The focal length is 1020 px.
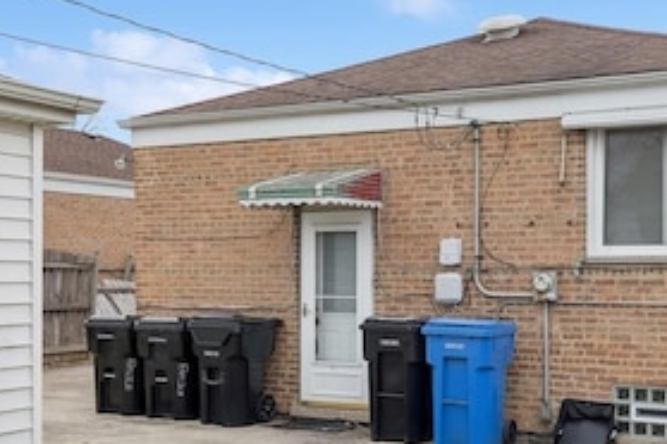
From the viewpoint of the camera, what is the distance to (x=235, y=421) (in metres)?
10.6

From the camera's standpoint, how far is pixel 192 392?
431 inches

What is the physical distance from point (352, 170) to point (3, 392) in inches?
202

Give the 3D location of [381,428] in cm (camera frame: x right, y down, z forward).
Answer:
(46, 200, 976)

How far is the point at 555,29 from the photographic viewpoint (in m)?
12.7

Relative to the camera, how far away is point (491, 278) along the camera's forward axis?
10158 mm

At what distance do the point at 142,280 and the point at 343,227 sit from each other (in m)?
2.77

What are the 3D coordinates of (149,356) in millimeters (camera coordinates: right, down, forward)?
(-2018, 1484, 11096)

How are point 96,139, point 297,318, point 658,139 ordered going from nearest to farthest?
point 658,139 → point 297,318 → point 96,139

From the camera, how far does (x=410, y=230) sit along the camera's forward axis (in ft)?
34.9

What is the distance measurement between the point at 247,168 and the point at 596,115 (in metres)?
4.02

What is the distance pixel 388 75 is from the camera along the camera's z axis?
11726 mm

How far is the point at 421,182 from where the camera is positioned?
10.6 metres

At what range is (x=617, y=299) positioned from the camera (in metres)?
9.46

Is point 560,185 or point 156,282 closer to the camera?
point 560,185

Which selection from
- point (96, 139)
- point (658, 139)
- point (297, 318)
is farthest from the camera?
point (96, 139)

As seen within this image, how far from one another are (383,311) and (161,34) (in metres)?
3.64

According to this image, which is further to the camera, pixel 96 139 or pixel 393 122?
pixel 96 139

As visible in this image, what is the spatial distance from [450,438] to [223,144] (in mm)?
4467

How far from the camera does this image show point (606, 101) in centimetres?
953

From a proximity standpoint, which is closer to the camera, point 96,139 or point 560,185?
point 560,185

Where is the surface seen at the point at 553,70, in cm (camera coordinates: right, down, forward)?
(219, -150, 1022)

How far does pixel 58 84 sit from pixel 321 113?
456cm
